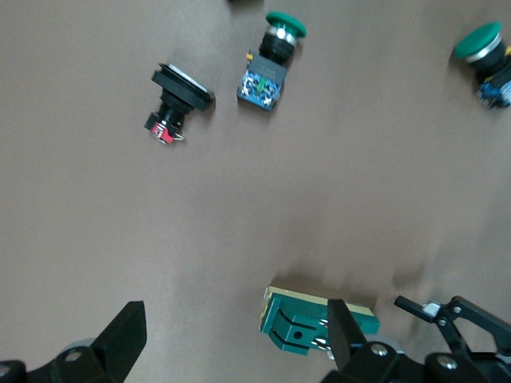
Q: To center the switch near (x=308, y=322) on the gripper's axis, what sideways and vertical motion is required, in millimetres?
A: Right by 61 mm / down by 79 mm.
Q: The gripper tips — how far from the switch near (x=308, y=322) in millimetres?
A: 157 mm.
